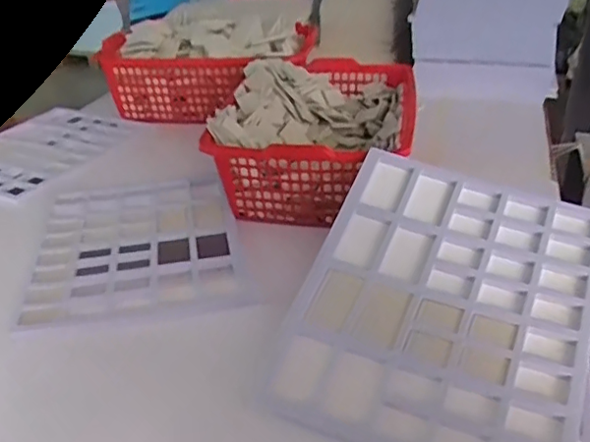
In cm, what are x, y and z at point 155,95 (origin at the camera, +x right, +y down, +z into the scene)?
(-32.5, -29.3, 137.7)

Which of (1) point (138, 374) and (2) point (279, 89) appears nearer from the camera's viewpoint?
(1) point (138, 374)

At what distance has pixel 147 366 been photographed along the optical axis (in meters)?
0.76

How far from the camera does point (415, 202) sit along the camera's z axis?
872 mm

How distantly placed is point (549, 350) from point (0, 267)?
0.82 m

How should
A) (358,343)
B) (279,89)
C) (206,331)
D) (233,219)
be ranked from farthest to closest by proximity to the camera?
(279,89) > (233,219) > (206,331) > (358,343)

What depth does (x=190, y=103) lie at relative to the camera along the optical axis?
1379 millimetres

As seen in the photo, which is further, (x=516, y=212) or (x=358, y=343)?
(x=516, y=212)

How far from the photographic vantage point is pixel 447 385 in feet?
2.18

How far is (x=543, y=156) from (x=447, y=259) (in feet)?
2.84

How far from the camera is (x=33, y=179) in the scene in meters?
1.19

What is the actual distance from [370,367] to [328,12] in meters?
1.21

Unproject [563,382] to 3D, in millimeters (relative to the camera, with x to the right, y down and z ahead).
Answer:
(298, 179, 653)

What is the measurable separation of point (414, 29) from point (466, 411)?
1090mm

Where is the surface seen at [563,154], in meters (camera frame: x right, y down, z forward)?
(0.731, -0.180, 1.602)

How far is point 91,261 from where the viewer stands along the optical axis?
3.133 ft

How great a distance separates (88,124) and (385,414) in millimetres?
1085

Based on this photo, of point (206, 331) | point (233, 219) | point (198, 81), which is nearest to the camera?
point (206, 331)

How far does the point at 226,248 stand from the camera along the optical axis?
97.3cm

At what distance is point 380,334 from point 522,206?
0.29 metres

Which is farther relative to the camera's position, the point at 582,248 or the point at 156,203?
the point at 156,203

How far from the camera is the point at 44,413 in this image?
684 millimetres

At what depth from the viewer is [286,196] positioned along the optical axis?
99.0 centimetres
